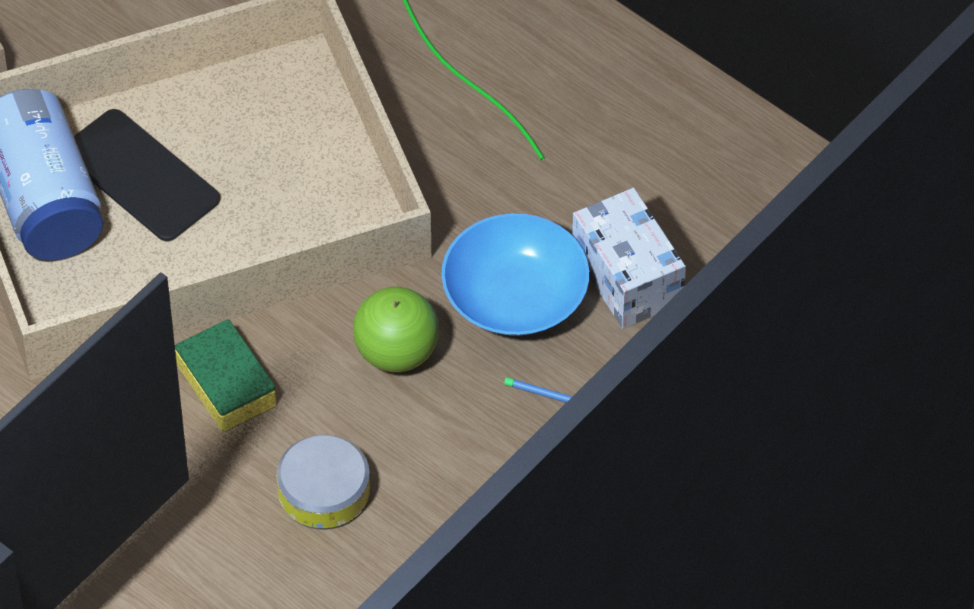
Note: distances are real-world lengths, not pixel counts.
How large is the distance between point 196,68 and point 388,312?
1.299ft

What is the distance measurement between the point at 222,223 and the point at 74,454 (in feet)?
1.741

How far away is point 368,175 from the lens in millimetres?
4154

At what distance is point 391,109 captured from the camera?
13.791 ft

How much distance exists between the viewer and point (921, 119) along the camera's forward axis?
360.4 cm

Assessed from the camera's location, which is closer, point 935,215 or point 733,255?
point 733,255

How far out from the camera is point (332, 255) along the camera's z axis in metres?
4.039

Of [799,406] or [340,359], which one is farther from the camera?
[340,359]

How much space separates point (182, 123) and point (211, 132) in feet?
0.101

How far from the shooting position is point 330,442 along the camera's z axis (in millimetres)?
3942

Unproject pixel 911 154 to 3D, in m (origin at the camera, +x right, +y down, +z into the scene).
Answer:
(0.359, -0.126, 3.633)

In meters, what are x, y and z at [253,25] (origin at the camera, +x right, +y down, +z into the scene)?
(-0.229, -0.273, 4.204)

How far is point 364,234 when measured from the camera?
403.1 centimetres

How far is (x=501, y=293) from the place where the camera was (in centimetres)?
407.4

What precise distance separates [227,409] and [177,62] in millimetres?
418

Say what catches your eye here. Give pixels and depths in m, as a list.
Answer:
- jar (45, 177): 4.047 m
- sponge (225, 374): 3.986 m

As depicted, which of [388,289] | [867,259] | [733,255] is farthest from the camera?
[388,289]

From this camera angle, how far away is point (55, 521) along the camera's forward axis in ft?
12.090
